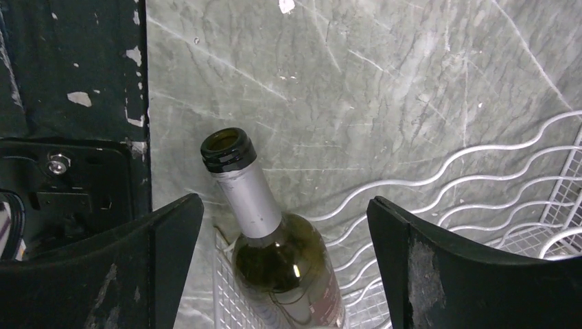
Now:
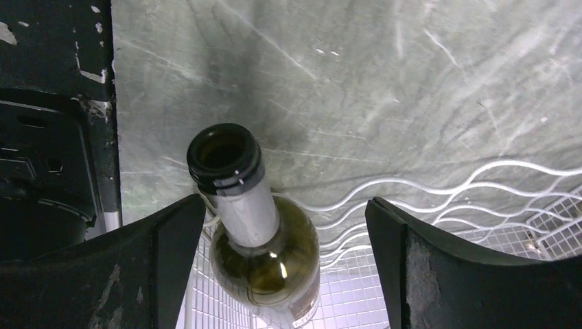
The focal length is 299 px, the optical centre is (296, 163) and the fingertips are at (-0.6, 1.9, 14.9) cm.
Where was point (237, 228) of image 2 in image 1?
[242, 213]
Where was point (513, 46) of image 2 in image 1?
[416, 50]
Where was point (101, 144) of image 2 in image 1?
[139, 182]
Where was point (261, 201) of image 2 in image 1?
[258, 184]
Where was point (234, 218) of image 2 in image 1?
[239, 200]
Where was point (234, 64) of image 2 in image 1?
[227, 97]
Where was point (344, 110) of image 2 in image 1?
[315, 122]
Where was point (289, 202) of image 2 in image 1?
[294, 214]
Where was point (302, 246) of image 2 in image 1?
[310, 248]
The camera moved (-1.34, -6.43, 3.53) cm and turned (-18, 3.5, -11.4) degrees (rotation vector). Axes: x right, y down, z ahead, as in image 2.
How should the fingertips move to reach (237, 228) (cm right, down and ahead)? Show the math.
Match in image 1: (242, 213)
Lens distortion: small
With the camera's turn undone = (242, 213) rotated by (18, -3.5, 11.4) degrees = (223, 105)
Shift in y = 105 - 228 = -123 px
Pixels from centre = 105 - 163 = -58 px
Depth = (focal length * move down - pixels from centre * move ahead) / shift = (299 * (-6.43) - (-58) * 3.53) / (-123) = (-1922.57 - (-204.74)) / (-123) = -1717.83 / (-123) = 14.0 cm
Right of the camera = (x - centre x) * depth / focal length = (237 - 296) * 14.0 / 299 = -2.8 cm
Down from the camera = (y - centre y) * depth / focal length = (228 - 163) * 14.0 / 299 = 3.0 cm
Offset = (right, down, depth) - fingertips = (-2.8, 3.0, 14.0) - (-0.6, 1.9, 14.9) = (-2.2, 1.1, -0.9) cm
Would closing now pinch that exact spot? maybe
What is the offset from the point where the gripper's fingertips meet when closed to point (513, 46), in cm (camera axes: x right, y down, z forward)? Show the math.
Match in image 1: (416, 50)
Lens distortion: small
With the camera's turn undone = (416, 50) rotated by (18, -3.5, 11.4) degrees = (447, -40)
Shift in y = -40 - 46 = -86 px
Pixels from centre = -40 - 163 = -203 px
Depth = (focal length * move down - pixels from centre * move ahead) / shift = (299 * (-6.43) - (-203) * 3.53) / (-86) = (-1922.57 - (-716.59)) / (-86) = -1205.98 / (-86) = 14.0 cm
Right of the camera: about 10.3 cm
Down from the camera: about -5.6 cm
Offset = (right, down, depth) - fingertips = (10.3, -5.6, 14.0) - (-0.6, 1.9, 14.9) = (10.9, -7.5, -0.9) cm
Would closing now pinch that exact spot? no
